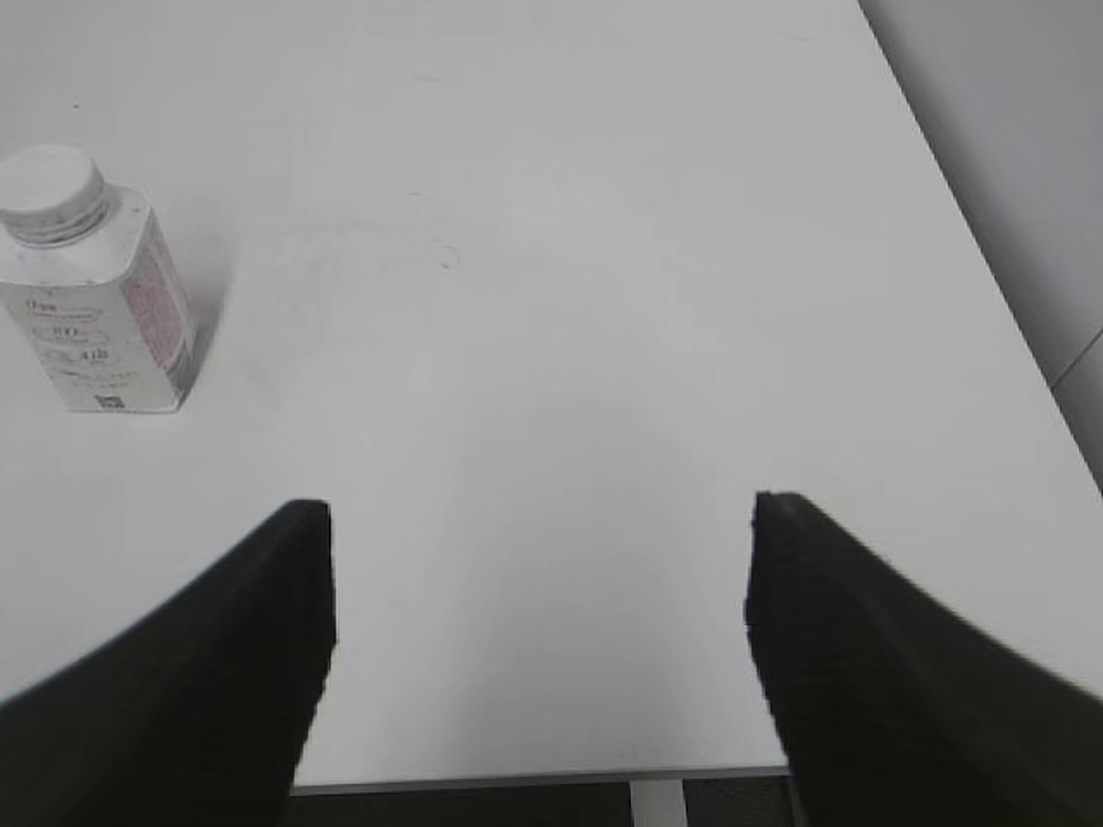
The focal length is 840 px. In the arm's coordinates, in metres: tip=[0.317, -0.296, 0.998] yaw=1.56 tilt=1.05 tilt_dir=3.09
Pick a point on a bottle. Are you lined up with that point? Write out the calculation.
Bottle: pixel (90, 283)
Where the gripper would land, going straight down: (502, 824)
Error right in the image ≈ -0.165 m
Error up in the image ≈ 0.180 m
Image right, in the arm's axes = (cos(yaw), sin(yaw)) = (cos(1.56), sin(1.56)) = (0.011, 1.000)
Image up, in the arm's axes = (-sin(yaw), cos(yaw)) = (-1.000, 0.011)
Move = error right · image right + error up · image up = -0.165 · (0.011, 1.000) + 0.180 · (-1.000, 0.011) = (-0.182, -0.163) m
Goal = tip + move = (0.317, -0.296) + (-0.182, -0.163) = (0.135, -0.459) m
Distance to move = √((-0.182)² + (-0.163)²) = 0.244 m
Lined up (within 0.02 m)? 0.244 ≥ 0.02, so no
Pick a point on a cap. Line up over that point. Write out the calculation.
Cap: pixel (52, 185)
Where the gripper would land, going straight down: (502, 824)
Error right in the image ≈ -0.175 m
Error up in the image ≈ 0.202 m
Image right, in the arm's axes = (cos(yaw), sin(yaw)) = (cos(1.56), sin(1.56)) = (0.011, 1.000)
Image up, in the arm's axes = (-sin(yaw), cos(yaw)) = (-1.000, 0.011)
Move = error right · image right + error up · image up = -0.175 · (0.011, 1.000) + 0.202 · (-1.000, 0.011) = (-0.204, -0.173) m
Goal = tip + move = (0.317, -0.296) + (-0.204, -0.173) = (0.113, -0.469) m
Distance to move = √((-0.204)² + (-0.173)²) = 0.267 m
Lined up already (within 0.02 m)? 0.267 ≥ 0.02, so no
